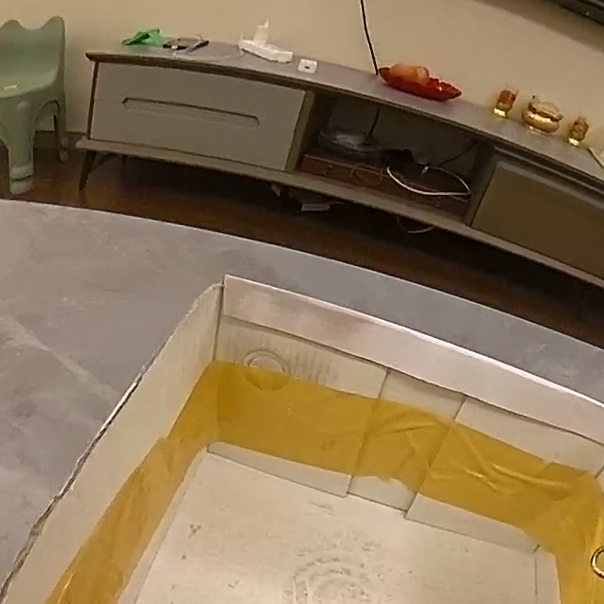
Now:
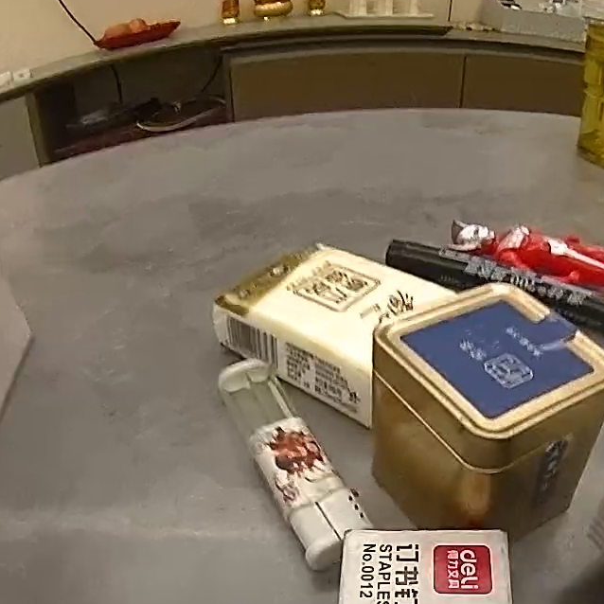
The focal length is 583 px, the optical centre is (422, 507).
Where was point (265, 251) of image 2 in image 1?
out of view
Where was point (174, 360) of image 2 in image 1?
out of view
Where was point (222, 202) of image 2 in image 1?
out of view
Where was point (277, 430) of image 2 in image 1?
out of view
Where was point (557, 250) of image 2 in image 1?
out of view
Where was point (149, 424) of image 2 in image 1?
out of view
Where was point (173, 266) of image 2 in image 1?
out of view
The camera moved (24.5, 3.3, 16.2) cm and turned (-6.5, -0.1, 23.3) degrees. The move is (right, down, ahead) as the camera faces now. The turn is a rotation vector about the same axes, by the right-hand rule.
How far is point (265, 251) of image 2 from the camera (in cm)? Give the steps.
Match in image 1: out of view, so can't triangulate
Depth by eye ≈ 25.3 cm
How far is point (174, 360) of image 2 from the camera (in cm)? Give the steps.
Match in image 1: out of view, so can't triangulate
Depth by eye ≈ 20.1 cm
